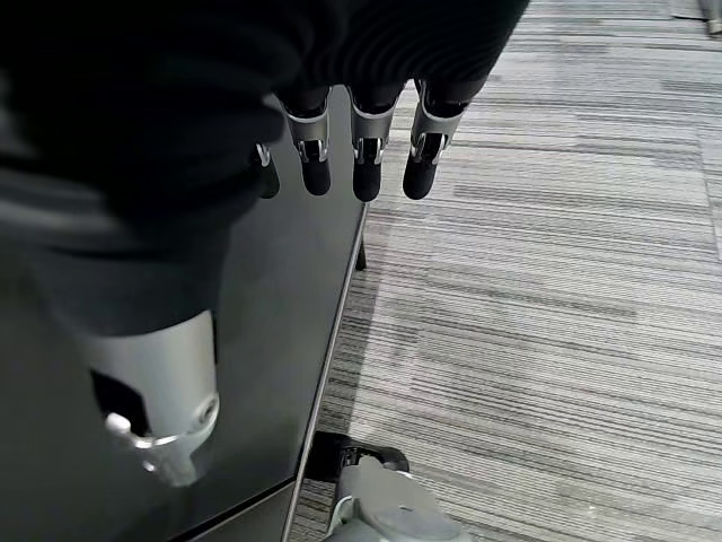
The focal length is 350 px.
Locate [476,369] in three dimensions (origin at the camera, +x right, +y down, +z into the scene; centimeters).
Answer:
(21.3, 13.0, 57.2)

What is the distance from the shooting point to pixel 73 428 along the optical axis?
118mm

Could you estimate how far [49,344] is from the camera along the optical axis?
0.352 ft

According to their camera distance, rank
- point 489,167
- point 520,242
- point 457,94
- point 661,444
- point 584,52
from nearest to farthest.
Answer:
1. point 457,94
2. point 661,444
3. point 520,242
4. point 489,167
5. point 584,52

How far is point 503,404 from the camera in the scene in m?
0.55

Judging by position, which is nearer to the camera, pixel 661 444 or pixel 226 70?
pixel 226 70

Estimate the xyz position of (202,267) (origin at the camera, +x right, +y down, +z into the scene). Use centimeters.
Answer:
(-2.7, -0.4, 6.9)

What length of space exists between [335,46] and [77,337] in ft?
0.24

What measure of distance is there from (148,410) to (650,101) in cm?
99.3

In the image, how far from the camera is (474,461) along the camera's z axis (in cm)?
52.5

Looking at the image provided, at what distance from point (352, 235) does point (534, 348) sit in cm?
37.0

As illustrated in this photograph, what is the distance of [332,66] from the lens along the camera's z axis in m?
0.07

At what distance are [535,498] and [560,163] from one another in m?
0.59

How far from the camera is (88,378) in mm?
121

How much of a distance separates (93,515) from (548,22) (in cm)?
115.2

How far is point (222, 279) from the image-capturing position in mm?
185

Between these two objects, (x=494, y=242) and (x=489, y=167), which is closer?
(x=494, y=242)

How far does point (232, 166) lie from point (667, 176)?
2.788ft

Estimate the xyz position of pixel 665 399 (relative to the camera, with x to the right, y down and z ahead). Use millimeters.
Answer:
(462, 159, 512)

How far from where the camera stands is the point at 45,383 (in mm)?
108

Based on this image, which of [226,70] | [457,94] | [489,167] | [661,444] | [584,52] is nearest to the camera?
[226,70]

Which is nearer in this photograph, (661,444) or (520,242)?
(661,444)

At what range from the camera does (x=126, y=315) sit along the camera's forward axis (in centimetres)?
6.0
